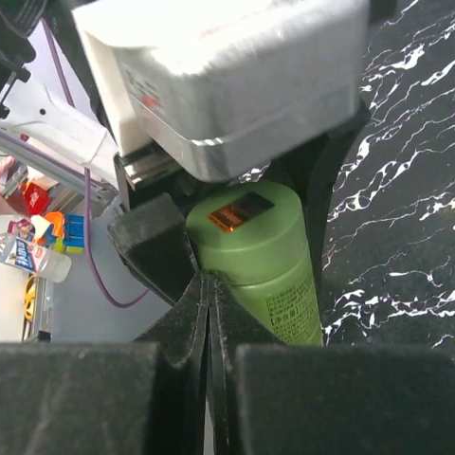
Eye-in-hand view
fingertip approach offset of the green bottle at pixel column 245, row 229 - 0.4 inches
lateral move to align with the green bottle at pixel column 245, row 229 - 0.5 inches to the right
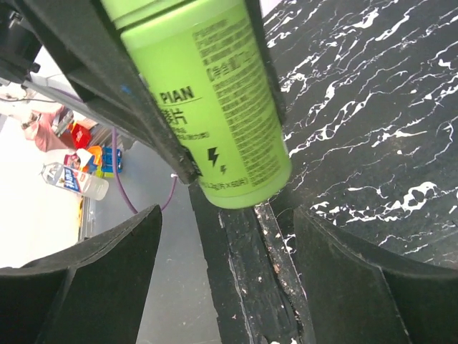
fingertip approach offset of the green cap at pixel column 124, row 12 - 0.8 inches
lateral move to align with the bottle at pixel column 193, row 50 - 0.4 inches to the left
